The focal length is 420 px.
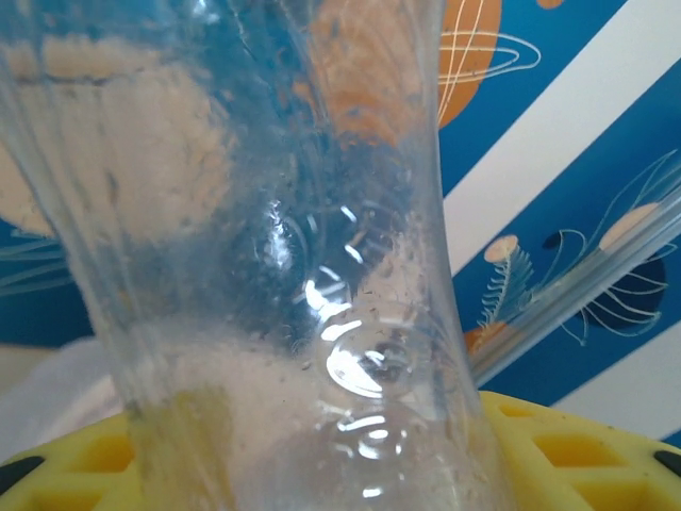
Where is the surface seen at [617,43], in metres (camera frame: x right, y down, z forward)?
(0.258, -0.197, 0.386)

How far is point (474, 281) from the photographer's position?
0.597 meters

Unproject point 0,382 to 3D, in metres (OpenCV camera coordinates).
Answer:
(-0.340, 0.128, 0.414)

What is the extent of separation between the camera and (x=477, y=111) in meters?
0.387

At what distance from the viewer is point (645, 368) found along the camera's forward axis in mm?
622

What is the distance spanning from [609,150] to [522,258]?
0.176m

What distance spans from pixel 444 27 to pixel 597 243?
485 millimetres

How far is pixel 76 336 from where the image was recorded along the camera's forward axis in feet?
1.340

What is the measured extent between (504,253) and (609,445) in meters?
0.543

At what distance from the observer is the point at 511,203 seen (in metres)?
0.501

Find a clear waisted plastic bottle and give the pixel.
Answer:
(288, 266)

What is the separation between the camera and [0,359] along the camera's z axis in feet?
1.293

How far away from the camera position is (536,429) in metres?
0.071

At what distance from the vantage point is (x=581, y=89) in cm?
41.1

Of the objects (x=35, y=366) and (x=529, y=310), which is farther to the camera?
(x=529, y=310)

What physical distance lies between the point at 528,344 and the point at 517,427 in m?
0.756

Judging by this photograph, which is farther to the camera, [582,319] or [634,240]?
[582,319]

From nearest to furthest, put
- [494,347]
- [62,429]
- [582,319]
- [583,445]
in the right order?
1. [583,445]
2. [62,429]
3. [582,319]
4. [494,347]
